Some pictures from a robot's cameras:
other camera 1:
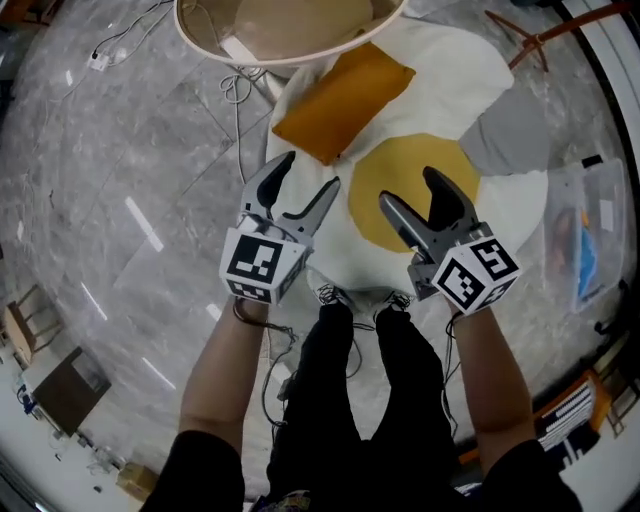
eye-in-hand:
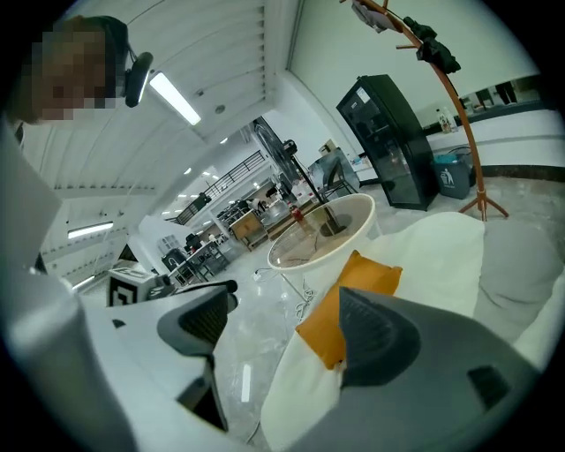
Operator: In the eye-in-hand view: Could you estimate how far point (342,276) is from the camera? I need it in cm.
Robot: 39 cm
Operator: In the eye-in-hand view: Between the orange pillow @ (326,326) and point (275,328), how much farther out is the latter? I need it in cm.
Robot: 43 cm
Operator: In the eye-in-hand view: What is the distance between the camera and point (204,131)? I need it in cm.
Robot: 237 cm
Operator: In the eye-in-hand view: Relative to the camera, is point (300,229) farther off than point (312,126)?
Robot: no
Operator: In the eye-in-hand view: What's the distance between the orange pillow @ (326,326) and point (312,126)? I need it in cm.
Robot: 283 cm
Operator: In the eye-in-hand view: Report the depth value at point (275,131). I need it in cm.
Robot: 373 cm
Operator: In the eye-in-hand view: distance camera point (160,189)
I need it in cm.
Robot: 272 cm
